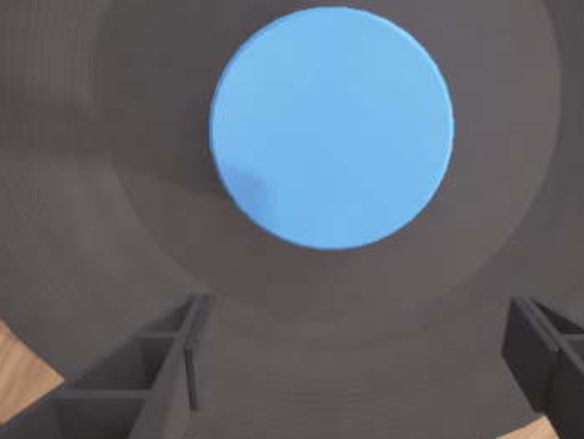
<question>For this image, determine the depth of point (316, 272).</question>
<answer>15.2 centimetres</answer>
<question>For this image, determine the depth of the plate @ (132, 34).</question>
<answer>12.8 centimetres</answer>
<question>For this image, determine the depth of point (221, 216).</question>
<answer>14.7 centimetres</answer>
